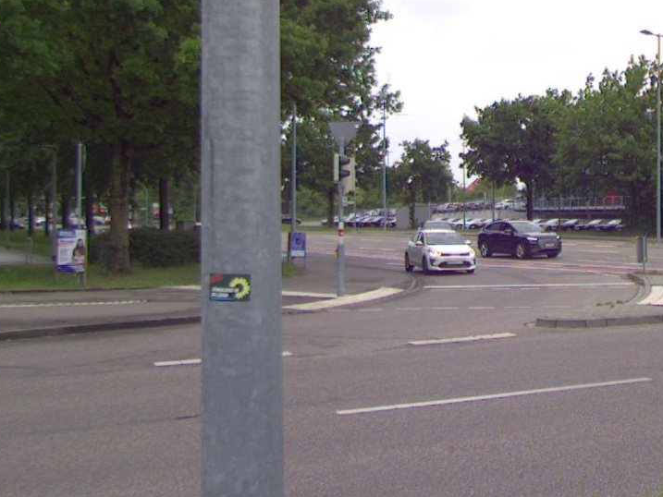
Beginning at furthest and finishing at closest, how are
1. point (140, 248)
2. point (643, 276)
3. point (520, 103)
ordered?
point (520, 103)
point (140, 248)
point (643, 276)

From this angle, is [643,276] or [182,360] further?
[643,276]

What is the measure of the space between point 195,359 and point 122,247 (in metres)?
18.6

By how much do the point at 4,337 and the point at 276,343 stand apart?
3995 millimetres

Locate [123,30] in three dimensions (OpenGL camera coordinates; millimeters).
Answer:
(-5250, 5485, -24726)

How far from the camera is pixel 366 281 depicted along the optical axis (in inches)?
910

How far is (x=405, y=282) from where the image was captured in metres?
23.3

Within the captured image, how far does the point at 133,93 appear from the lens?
26.5 m

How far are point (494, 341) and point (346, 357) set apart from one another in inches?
73.6

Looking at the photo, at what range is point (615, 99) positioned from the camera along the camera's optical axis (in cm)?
6060

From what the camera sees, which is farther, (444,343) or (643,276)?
(643,276)

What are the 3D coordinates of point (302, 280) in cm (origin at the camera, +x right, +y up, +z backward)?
(-60, -73, -2275)

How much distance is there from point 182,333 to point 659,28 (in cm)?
3769

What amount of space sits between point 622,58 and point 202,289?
49.7 m

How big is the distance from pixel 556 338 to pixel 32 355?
18.8 ft

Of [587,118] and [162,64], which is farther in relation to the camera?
[587,118]

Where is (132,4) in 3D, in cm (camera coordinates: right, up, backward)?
(-451, 549, -2212)

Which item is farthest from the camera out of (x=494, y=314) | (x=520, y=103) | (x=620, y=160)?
(x=520, y=103)

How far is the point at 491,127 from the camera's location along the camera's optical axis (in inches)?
2774

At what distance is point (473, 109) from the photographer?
7596cm

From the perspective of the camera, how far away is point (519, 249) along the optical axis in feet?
124

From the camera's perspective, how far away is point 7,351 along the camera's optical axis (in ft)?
36.3

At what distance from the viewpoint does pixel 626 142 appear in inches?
2309
